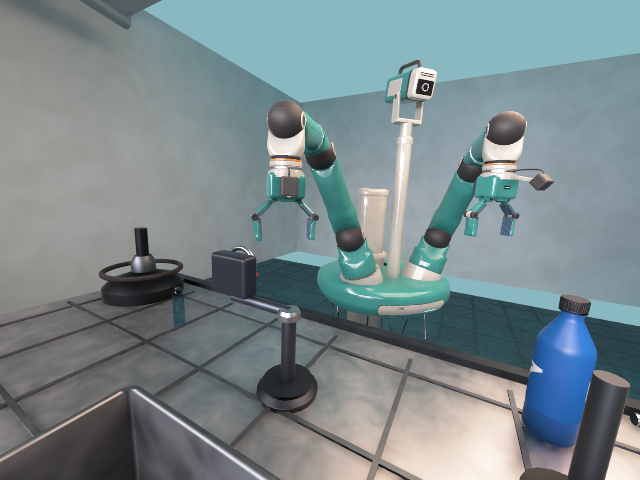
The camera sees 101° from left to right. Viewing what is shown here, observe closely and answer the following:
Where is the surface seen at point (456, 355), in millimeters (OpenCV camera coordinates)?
(301, 254, 581)

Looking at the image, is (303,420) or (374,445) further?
(303,420)

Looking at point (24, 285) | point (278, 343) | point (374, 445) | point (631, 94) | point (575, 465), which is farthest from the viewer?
point (631, 94)

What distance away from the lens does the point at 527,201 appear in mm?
3598

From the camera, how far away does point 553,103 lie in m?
3.344

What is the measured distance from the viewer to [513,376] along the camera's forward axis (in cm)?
53.0

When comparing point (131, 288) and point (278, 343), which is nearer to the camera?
point (278, 343)

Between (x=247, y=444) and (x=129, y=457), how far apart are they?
0.516 ft

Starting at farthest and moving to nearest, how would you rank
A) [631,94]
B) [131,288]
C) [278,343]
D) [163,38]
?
1. [631,94]
2. [163,38]
3. [131,288]
4. [278,343]

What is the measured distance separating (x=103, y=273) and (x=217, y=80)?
3.428 metres

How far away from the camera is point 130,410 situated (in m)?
0.259

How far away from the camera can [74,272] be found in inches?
92.15

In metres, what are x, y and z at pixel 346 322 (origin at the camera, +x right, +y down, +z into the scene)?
(0.071, 0.222, 0.711)

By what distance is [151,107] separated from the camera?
8.979 feet

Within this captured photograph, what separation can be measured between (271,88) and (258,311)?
4443 millimetres

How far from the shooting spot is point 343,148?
474.4 centimetres

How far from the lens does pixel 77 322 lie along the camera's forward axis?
683 mm

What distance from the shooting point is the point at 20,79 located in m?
1.935

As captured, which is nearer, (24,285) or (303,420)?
(303,420)

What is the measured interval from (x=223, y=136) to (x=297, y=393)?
3.759 meters

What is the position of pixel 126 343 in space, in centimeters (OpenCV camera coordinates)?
(-44.0, 23.6, 60.1)

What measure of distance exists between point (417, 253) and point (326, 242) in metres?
4.096

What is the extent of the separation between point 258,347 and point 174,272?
1.445 ft
